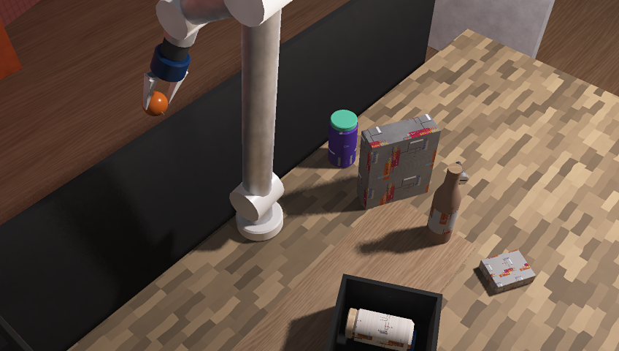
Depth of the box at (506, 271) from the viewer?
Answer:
Approx. 1.31 m
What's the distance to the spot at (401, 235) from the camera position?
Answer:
Approx. 1.41 m
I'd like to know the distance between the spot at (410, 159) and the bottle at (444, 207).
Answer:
Approx. 0.15 m
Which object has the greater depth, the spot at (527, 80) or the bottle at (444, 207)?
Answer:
The spot at (527, 80)
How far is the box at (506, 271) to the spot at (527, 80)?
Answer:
Approx. 0.73 m
